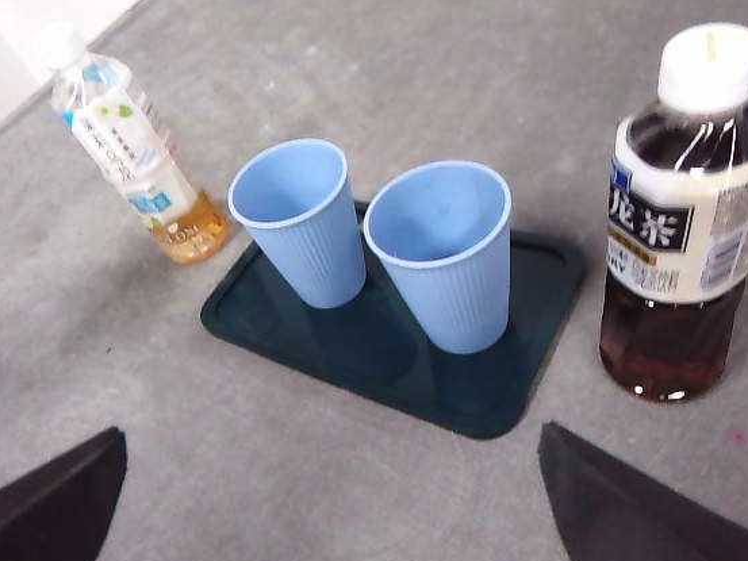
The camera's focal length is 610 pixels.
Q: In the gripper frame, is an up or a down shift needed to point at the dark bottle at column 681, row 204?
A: Up.
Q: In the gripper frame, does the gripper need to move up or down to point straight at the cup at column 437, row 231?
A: Down.
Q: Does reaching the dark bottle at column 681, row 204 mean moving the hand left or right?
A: Right.
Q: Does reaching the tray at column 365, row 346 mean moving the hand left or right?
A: Right.
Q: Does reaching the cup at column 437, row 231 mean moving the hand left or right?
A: Right.
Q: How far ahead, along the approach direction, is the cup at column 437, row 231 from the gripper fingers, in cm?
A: 28.3 cm.
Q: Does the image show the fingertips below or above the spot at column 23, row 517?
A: Above.
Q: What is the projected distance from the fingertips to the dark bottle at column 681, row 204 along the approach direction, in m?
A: 0.127 m.
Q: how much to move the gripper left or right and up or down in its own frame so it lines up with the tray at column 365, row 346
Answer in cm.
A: Right: 2.3 cm, down: 11.7 cm.
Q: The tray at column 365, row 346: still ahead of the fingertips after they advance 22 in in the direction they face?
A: No.
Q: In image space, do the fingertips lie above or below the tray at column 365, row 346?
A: Below.
